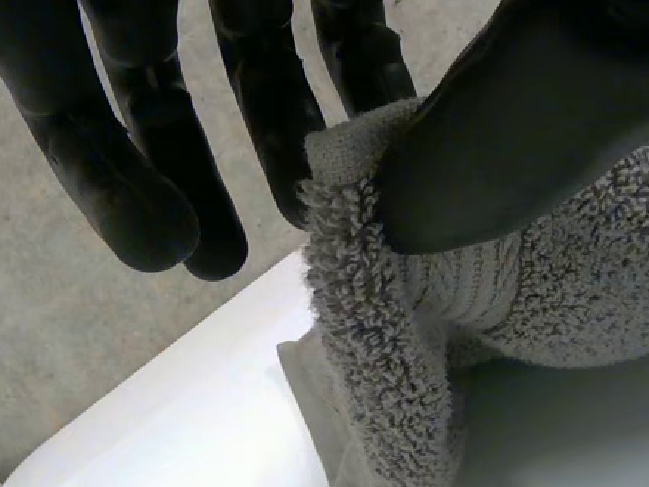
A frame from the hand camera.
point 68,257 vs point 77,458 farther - Point 68,257
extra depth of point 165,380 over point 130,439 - 77 millimetres
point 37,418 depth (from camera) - 646 millimetres
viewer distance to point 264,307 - 586 millimetres
